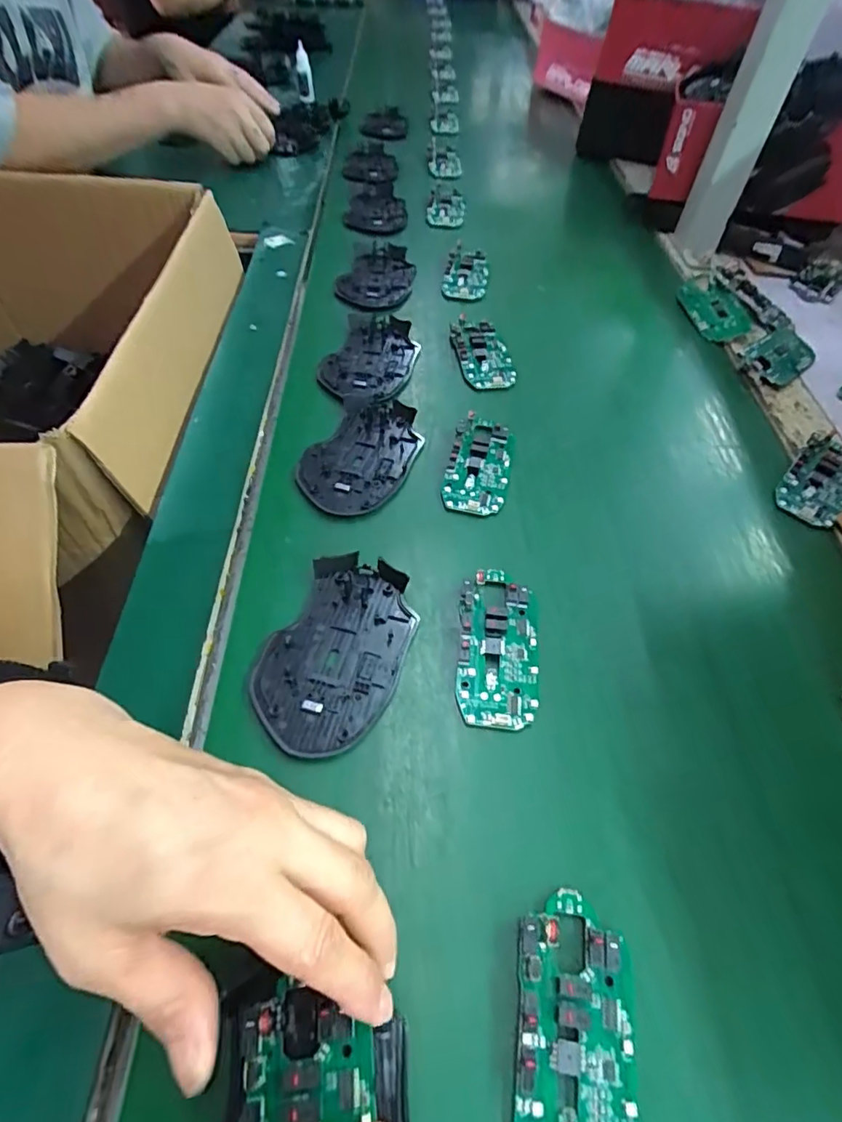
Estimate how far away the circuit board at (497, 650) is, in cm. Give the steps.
Edge pixels: (498, 570), (498, 730)
Physical size: about 9.2 cm
Size in the image = 730 - 570 = 160 px
Focal length: about 540 px
Distance = focal length * physical size / size in the image = 540 * 9.2 / 160 = 31.1 cm
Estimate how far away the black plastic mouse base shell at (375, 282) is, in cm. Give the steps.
Edge pixels: (336, 278), (415, 277)
Physical size: about 7.9 cm
Size in the image = sqrt((415 - 336)^2 + (278 - 277)^2) = 79 px
Distance = focal length * physical size / size in the image = 540 * 7.9 / 79 = 54.0 cm
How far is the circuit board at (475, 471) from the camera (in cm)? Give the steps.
Edge pixels: (491, 422), (468, 515)
Physical size: about 6.9 cm
Size in the image = sqrt((491 - 468)^2 + (515 - 422)^2) = 96 px
Distance = focal length * physical size / size in the image = 540 * 6.9 / 96 = 38.8 cm
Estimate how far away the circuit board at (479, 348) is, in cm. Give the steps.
Edge pixels: (462, 314), (490, 391)
Physical size: about 7.3 cm
Size in the image = sqrt((490 - 462)^2 + (391 - 314)^2) = 82 px
Distance = focal length * physical size / size in the image = 540 * 7.3 / 82 = 48.1 cm
